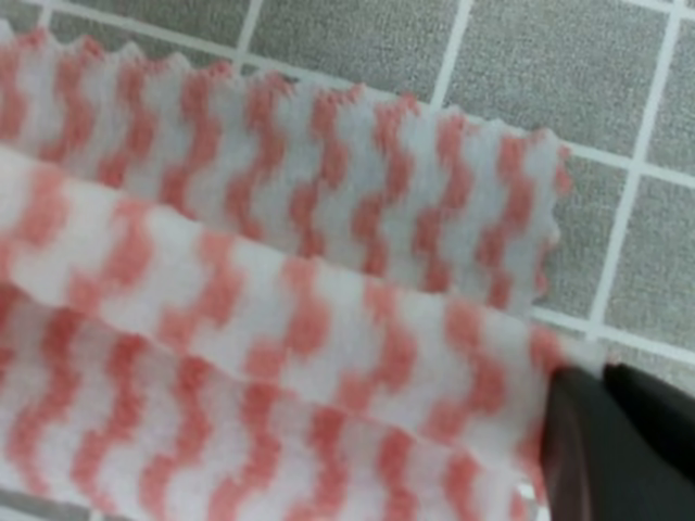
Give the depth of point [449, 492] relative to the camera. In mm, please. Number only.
148
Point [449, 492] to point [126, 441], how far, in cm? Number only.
7.7
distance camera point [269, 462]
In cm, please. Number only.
15.6
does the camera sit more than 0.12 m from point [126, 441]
yes
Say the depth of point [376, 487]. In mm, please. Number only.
152
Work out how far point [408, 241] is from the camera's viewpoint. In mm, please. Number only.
149
